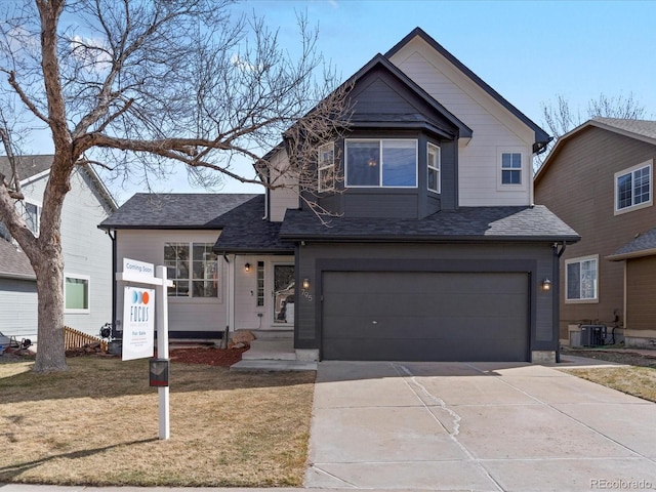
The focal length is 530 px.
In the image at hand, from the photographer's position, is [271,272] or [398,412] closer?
[398,412]

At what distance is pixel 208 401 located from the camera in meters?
8.22

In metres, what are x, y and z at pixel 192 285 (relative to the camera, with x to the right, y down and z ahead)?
(-4.14, 1.20, 16.25)

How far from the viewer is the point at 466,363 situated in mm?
12266

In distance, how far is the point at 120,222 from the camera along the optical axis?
16.1 meters

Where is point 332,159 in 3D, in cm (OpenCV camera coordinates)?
(11, -215, 1322)

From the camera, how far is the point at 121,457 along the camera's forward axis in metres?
5.67

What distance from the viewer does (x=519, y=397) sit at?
8680 millimetres

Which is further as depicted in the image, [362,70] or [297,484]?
[362,70]

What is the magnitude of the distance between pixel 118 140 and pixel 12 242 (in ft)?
37.2

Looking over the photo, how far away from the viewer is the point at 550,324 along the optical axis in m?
12.4

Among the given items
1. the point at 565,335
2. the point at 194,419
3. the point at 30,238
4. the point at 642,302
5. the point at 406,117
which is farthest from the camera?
the point at 565,335

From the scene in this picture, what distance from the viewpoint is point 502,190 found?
47.5ft

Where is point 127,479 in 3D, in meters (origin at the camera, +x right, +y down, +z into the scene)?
(-1.92, 2.23, 5.10)

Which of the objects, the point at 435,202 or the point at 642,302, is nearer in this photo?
the point at 435,202

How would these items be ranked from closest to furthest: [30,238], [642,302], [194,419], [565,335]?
[194,419]
[30,238]
[642,302]
[565,335]

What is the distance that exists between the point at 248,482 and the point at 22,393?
565 centimetres

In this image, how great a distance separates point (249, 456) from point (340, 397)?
3.15 metres

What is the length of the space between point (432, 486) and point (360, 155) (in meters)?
9.31

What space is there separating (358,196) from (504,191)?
4.31m

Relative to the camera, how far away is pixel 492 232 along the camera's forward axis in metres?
12.4

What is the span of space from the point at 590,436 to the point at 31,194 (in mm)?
19084

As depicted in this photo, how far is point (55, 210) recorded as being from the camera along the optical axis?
34.9 ft
